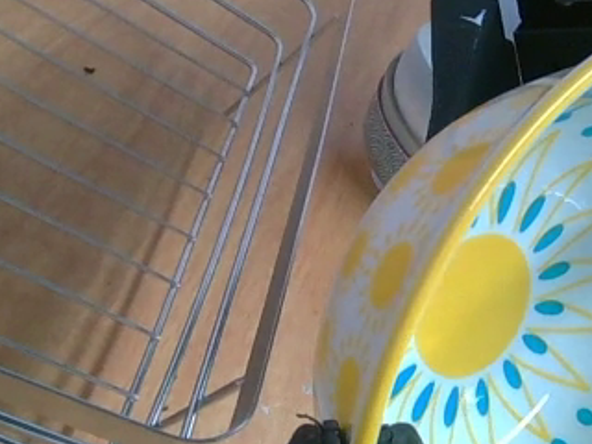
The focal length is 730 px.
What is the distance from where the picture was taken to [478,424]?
0.16 m

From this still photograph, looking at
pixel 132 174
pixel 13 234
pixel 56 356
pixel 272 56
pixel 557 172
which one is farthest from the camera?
pixel 272 56

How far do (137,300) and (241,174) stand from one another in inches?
3.28

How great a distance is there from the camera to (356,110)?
535mm

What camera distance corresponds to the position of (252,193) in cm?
42.7

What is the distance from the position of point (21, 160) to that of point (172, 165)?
81 millimetres

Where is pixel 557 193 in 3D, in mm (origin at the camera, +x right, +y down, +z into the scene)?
(55, -6, 147)

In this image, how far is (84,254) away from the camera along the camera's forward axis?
346 millimetres

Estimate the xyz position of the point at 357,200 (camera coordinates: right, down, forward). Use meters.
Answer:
(0.041, -0.014, 0.476)

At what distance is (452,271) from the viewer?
14.5 cm

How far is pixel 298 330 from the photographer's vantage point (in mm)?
388

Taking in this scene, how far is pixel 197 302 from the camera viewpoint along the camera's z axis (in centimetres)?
36.1

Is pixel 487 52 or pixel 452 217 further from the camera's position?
pixel 487 52

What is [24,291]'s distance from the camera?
1.052 ft

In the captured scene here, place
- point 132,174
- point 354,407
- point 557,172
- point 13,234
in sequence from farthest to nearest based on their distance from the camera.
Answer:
point 132,174, point 13,234, point 557,172, point 354,407

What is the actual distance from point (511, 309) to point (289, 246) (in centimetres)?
11.5

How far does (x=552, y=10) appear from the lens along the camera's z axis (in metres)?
0.21

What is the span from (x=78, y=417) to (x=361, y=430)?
0.14 metres

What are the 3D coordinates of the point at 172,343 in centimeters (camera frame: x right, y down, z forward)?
(-5.7, 5.7, 34.4)

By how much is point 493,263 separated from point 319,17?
461mm

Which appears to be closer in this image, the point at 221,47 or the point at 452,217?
the point at 452,217

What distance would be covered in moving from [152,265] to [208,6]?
0.23 m

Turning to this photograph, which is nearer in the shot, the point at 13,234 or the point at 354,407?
the point at 354,407
